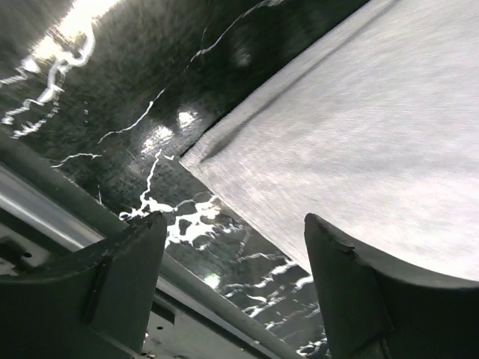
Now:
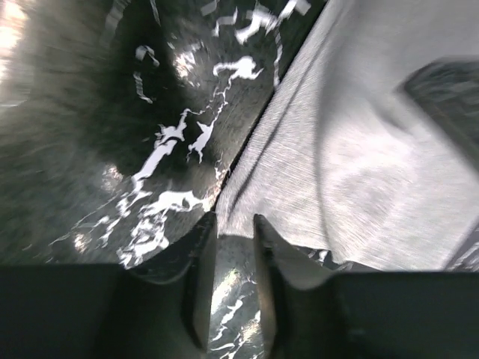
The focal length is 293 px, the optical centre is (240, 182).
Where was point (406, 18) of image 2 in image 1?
out of view
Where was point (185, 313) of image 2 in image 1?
on the gripper
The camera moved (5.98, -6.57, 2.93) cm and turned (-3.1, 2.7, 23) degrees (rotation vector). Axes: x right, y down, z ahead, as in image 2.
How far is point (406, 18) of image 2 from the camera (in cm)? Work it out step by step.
Match in image 1: out of view, so can't triangulate
Estimated depth ~ 15.5 cm
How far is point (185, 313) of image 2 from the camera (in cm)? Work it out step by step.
Match in image 1: it moves with the camera, so can't triangulate
Estimated depth ~ 6.9 cm
